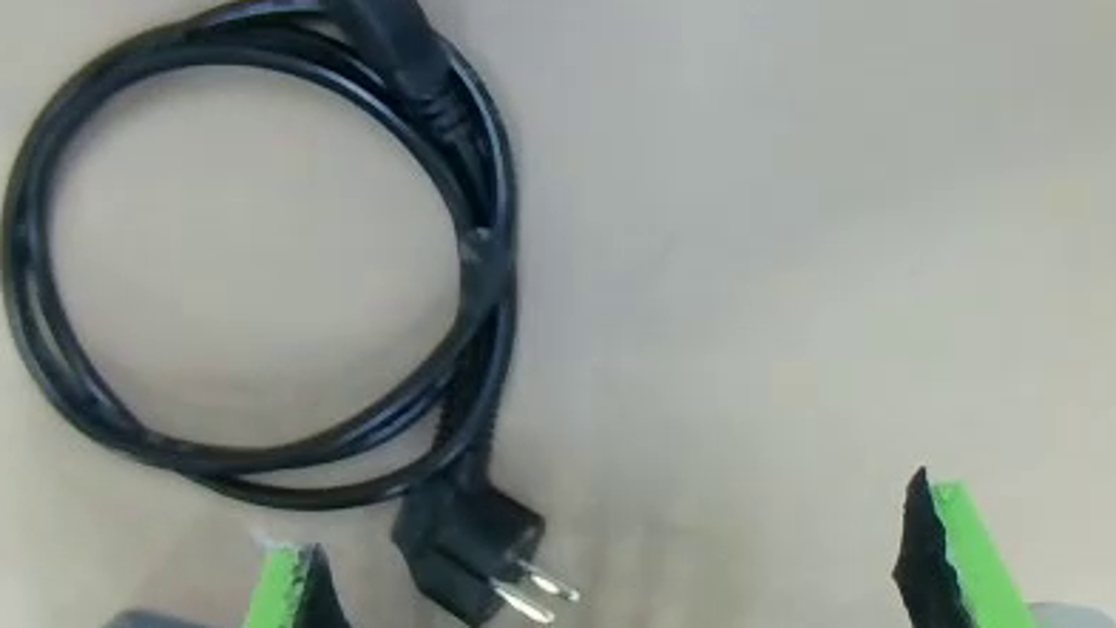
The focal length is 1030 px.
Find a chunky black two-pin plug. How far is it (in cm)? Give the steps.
Location: (461, 532)
Opposite edges: (441, 474), (505, 604)
Apparent size = √((505 − 441)² + (604 − 474)²) = 145 px
Actual size ≈ 4.0 cm
Depth = focal length × actual size / apparent size = 1030 × 4.0 / 145 = 28.4 cm
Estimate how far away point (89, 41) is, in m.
0.265
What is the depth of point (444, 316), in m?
0.282
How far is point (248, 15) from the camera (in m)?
0.251
